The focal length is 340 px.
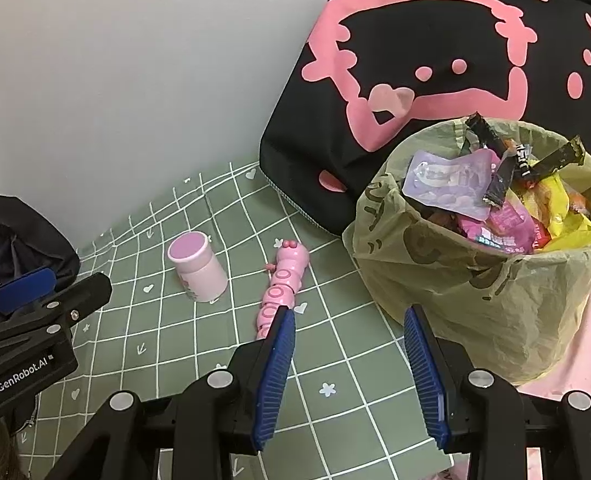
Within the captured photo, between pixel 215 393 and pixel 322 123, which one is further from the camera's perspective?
pixel 322 123

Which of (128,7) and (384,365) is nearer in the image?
(384,365)

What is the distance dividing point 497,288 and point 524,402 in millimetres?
141

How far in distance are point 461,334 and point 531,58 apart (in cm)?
36.3

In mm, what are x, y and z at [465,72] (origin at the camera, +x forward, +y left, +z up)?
(322, -191, 196)

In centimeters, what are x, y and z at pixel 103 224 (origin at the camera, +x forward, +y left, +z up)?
(50.9, 32.8, 2.4)

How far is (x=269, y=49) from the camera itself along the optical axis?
406 mm

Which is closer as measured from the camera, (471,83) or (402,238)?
(402,238)

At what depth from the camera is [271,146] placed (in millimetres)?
373

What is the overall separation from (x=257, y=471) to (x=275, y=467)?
0.63 inches

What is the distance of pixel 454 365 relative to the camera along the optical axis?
0.08 metres

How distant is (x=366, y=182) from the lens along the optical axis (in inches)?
15.14

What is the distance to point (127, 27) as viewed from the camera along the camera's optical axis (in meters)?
0.35

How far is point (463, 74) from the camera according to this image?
12.76 inches

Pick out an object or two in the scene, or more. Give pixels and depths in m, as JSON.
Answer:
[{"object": "olive-green bag", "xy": [491, 301], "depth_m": 0.189}, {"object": "pink caterpillar toy", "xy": [283, 284], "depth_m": 0.356}, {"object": "pink-lidded jar", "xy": [197, 266], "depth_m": 0.357}, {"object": "green checked mat", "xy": [193, 356], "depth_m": 0.327}]

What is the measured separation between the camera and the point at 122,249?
0.49 m

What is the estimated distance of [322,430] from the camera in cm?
24.6

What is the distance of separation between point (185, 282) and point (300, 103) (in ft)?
0.77
